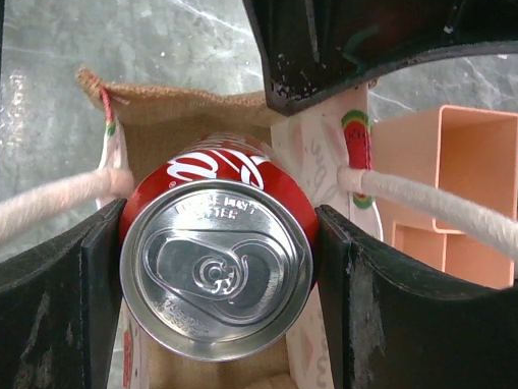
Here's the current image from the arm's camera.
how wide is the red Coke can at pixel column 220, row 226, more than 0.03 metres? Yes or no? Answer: yes
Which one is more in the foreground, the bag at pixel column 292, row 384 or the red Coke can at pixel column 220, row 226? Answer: red Coke can
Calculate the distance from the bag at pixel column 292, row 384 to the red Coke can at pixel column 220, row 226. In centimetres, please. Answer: 23.5
